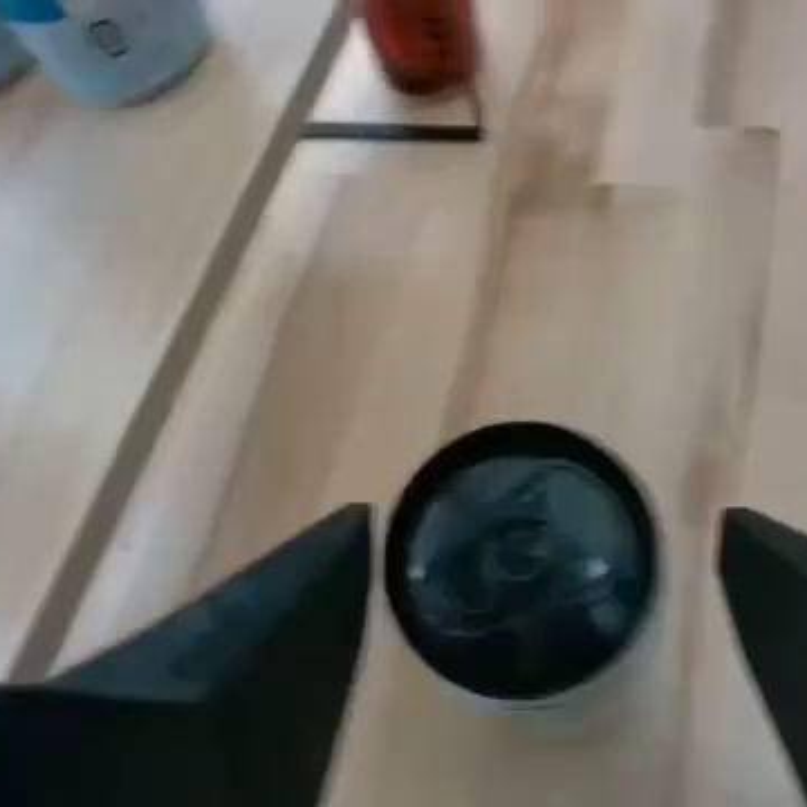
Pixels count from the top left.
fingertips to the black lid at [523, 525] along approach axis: 1.1 in
